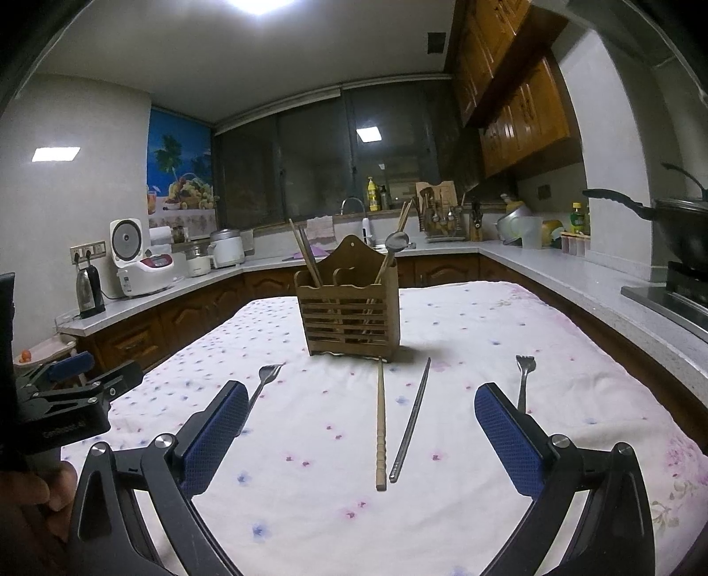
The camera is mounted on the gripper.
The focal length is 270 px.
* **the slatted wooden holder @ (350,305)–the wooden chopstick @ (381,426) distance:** 18 centimeters
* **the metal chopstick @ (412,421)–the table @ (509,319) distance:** 33 centimeters
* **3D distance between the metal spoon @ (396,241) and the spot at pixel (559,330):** 33 centimeters
